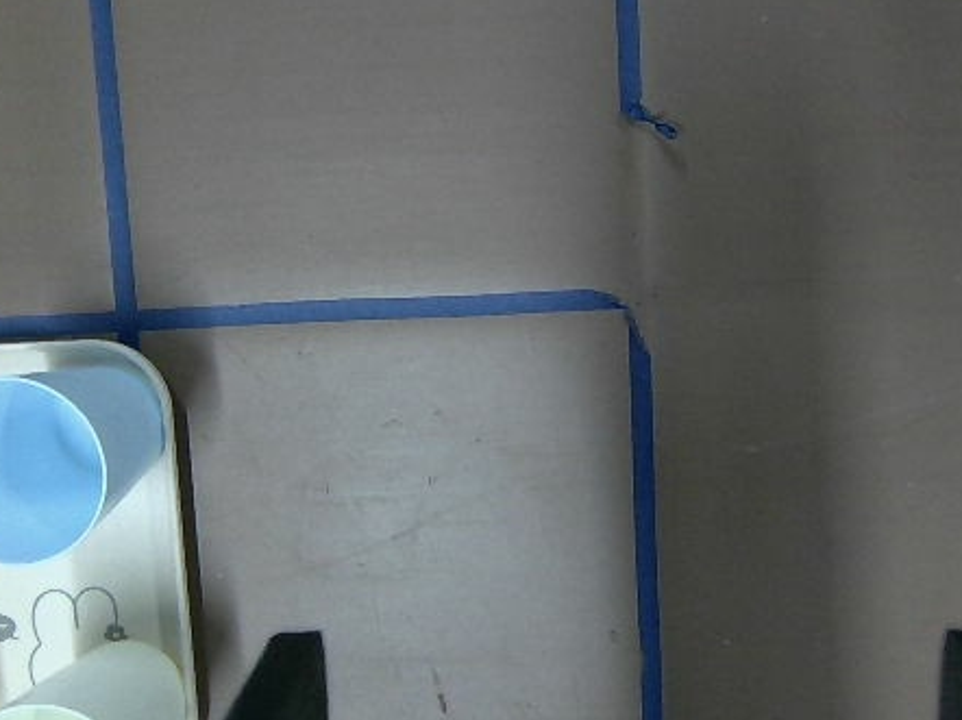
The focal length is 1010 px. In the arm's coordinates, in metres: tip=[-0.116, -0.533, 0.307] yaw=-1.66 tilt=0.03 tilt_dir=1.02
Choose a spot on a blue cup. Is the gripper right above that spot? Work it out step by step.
Blue cup: at (9, 464)
Where the gripper would land: (607, 348)
Gap right in the image: about -0.265 m
Gap up in the image: about -0.044 m
Image right, in the arm's axes = (cos(yaw), sin(yaw)) = (cos(-1.66), sin(-1.66)) = (-0.089, -0.996)
Image up, in the arm's axes = (-sin(yaw), cos(yaw)) = (0.996, -0.089)
Move = gap right * image right + gap up * image up = -0.265 * (-0.089, -0.996) + (-0.044) * (0.996, -0.089) = (-0.020, 0.268) m
Target = tip + move = (-0.116, -0.533) + (-0.020, 0.268) = (-0.136, -0.265) m
Distance to move = sqrt((-0.020)^2 + 0.268^2) = 0.269 m
Lined up (within 0.02 m)? 0.269 >= 0.02, so no
